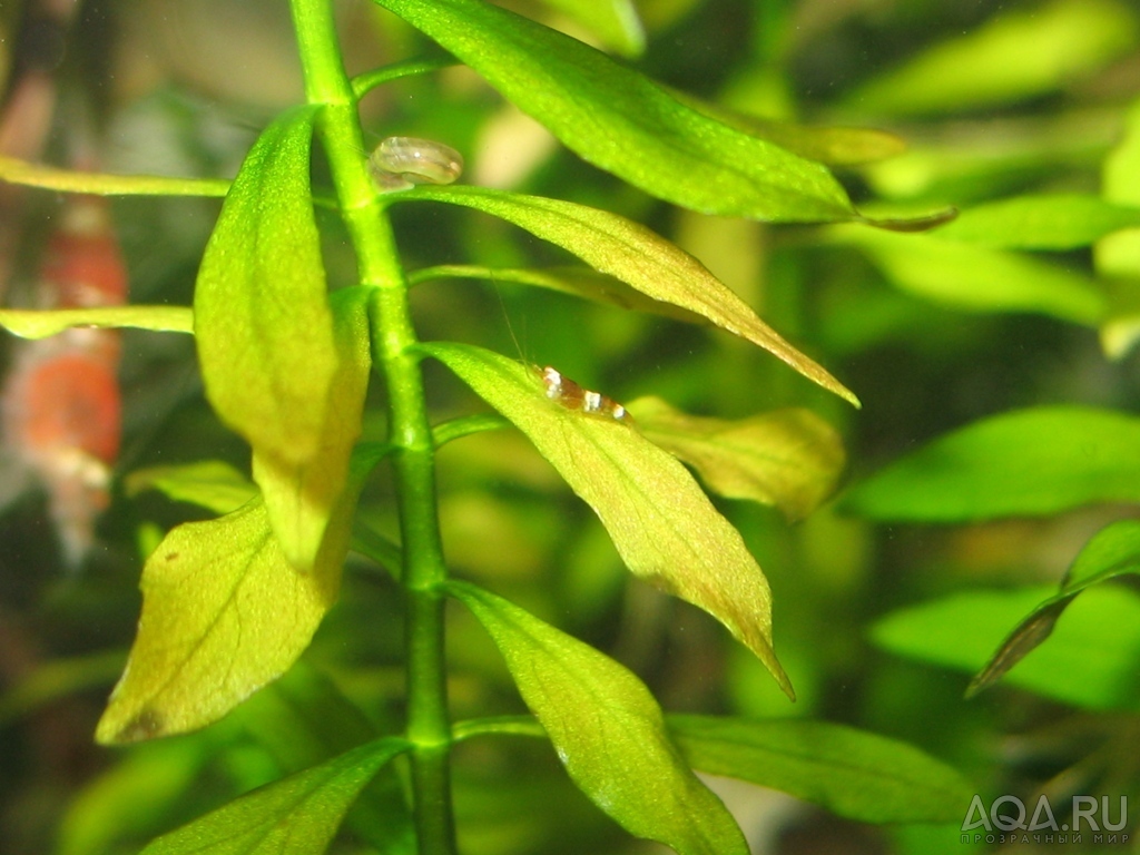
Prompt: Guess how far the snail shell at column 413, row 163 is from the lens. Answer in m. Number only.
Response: 0.079

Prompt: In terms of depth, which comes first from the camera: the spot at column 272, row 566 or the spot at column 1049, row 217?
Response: spot at column 272, row 566

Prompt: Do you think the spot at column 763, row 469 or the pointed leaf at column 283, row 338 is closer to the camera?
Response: pointed leaf at column 283, row 338

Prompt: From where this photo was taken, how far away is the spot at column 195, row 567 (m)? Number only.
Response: 0.072

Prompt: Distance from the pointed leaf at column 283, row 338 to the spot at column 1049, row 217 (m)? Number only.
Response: 0.067

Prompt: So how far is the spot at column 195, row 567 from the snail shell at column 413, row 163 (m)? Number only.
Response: 0.025

